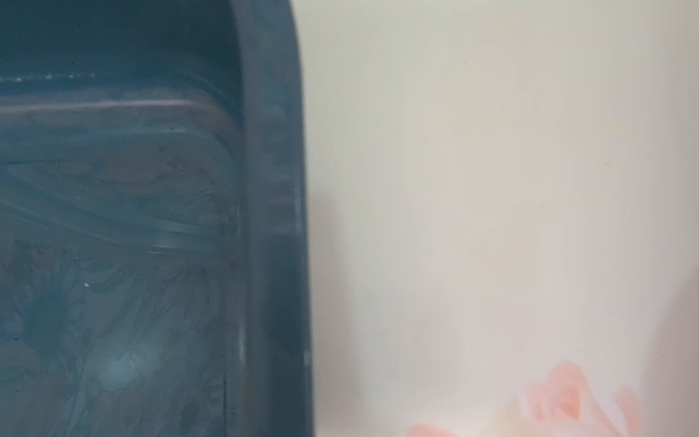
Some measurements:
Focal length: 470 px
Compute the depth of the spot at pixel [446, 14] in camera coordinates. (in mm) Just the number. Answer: 144
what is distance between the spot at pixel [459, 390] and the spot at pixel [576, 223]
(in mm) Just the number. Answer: 51
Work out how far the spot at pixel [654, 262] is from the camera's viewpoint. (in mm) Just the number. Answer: 126
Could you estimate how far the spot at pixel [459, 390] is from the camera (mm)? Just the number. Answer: 124
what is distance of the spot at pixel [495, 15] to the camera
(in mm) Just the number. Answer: 142
